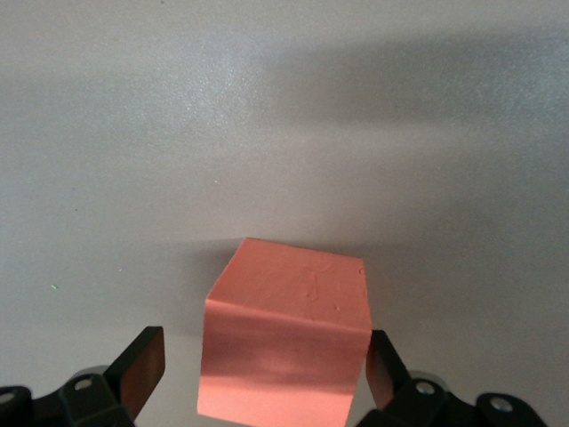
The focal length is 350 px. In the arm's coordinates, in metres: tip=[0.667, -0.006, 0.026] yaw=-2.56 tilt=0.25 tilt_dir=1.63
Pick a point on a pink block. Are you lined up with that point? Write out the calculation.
Pink block: at (287, 322)
Spot straight below the gripper: (265, 347)
Error right in the picture ~ 0.015 m
Error up in the picture ~ 0.033 m
Picture right, in the arm's axes = (cos(yaw), sin(yaw)) = (cos(-2.56), sin(-2.56)) = (-0.836, -0.549)
Picture up, in the arm's axes = (-sin(yaw), cos(yaw)) = (0.549, -0.836)
Move = error right * picture right + error up * picture up = 0.015 * (-0.836, -0.549) + 0.033 * (0.549, -0.836) = (0.006, -0.036) m
Goal = tip + move = (0.667, -0.006) + (0.006, -0.036) = (0.673, -0.042) m
Distance to move = sqrt(0.006**2 + (-0.036)**2) = 0.036 m
Lined up (within 0.02 m)? 0.036 >= 0.02, so no
